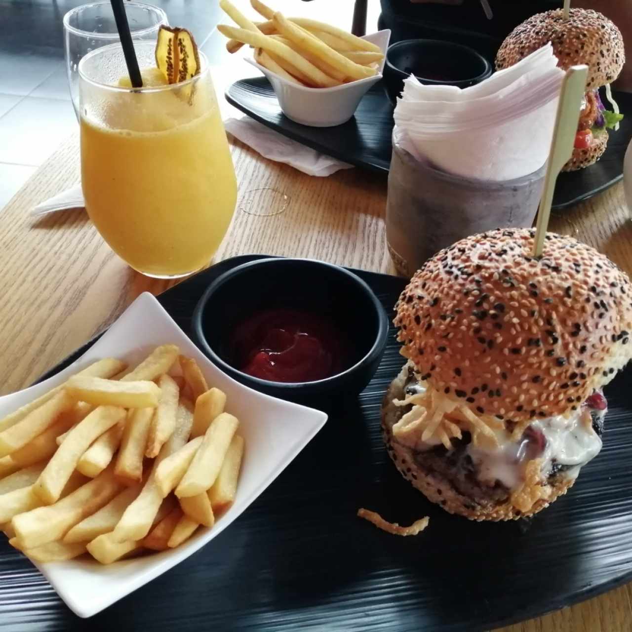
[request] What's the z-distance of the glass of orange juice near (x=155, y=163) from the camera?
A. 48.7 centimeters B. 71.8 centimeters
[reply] A. 48.7 centimeters
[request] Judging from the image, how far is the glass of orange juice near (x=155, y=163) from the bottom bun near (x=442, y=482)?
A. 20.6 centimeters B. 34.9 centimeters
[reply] A. 20.6 centimeters
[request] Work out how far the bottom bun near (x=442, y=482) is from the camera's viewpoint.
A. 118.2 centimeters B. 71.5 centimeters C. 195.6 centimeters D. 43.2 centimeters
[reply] D. 43.2 centimeters
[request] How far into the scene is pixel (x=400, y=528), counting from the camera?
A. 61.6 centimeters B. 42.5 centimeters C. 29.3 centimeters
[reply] B. 42.5 centimeters
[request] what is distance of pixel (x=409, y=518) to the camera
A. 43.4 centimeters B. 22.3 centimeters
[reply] A. 43.4 centimeters
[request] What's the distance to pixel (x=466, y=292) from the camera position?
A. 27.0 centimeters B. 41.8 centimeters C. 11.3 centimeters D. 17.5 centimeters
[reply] B. 41.8 centimeters
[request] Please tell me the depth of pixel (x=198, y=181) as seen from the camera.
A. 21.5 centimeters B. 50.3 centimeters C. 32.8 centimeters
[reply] B. 50.3 centimeters
